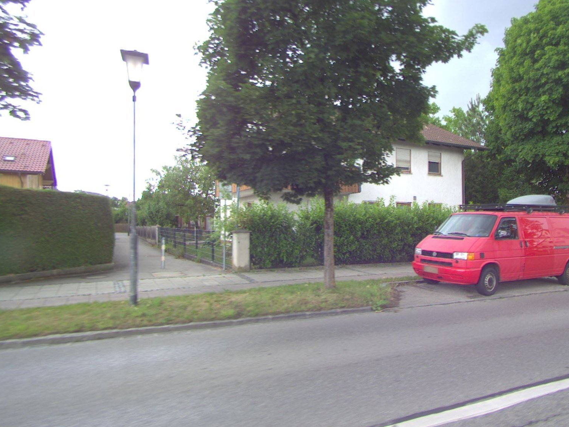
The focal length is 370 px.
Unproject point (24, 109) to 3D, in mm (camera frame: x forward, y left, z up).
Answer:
(5904, 3971, 1525)

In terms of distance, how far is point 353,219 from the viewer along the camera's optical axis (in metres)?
12.7

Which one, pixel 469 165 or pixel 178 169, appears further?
pixel 178 169

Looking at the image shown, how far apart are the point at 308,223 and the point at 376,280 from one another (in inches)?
135

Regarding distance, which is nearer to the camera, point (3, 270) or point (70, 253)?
point (3, 270)

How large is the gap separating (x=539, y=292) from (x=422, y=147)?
538 inches

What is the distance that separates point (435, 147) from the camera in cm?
2083

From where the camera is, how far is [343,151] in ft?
22.4

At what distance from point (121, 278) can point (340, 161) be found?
5.91 metres

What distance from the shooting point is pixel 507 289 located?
849 cm

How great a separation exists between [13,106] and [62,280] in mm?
4247

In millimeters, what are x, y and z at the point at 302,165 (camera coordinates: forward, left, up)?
(6759, -331, 829)

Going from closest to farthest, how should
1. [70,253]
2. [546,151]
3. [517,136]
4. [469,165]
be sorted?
[70,253], [546,151], [517,136], [469,165]

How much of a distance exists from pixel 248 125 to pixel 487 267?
6.28 metres

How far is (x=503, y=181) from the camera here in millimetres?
24292

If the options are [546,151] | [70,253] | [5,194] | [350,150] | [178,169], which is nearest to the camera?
[350,150]

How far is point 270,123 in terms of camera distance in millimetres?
6557

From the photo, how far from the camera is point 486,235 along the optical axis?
8.30 metres

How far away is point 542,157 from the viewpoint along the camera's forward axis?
64.6ft

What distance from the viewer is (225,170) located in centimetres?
770

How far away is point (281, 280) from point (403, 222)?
683 cm

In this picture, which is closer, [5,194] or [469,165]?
[5,194]

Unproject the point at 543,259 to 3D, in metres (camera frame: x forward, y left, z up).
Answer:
(9.17, -6.53, -1.11)
